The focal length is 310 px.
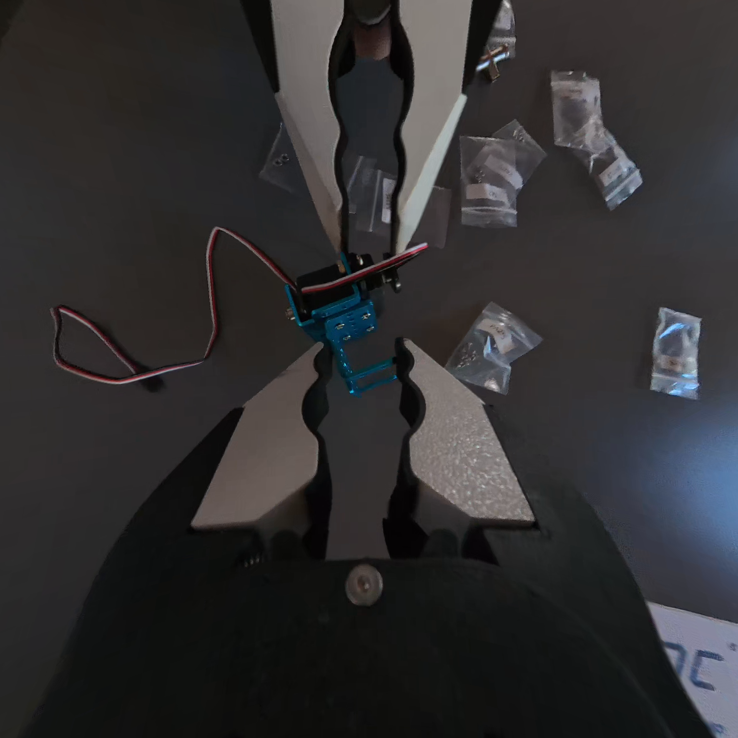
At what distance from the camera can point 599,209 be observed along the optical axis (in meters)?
0.231

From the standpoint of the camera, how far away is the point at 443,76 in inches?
4.41

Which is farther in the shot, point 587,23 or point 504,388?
point 587,23

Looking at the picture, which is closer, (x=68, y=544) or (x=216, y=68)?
(x=68, y=544)

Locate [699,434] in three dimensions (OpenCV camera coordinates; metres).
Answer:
(0.248, 0.049, 0.232)

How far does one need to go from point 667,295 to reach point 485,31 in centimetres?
23.6

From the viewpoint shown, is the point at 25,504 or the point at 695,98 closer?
the point at 25,504

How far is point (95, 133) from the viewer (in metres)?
0.179

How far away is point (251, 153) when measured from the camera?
19.3 cm

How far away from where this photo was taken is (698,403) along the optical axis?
23.4 centimetres

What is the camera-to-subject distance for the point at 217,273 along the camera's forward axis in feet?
0.608

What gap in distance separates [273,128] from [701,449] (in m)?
0.377

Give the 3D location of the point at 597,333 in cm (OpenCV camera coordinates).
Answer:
(16.6, -2.6, 22.5)

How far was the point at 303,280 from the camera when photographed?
14.9cm

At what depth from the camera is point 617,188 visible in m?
0.233

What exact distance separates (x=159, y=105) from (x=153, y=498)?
0.767ft

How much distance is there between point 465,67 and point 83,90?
0.217 m
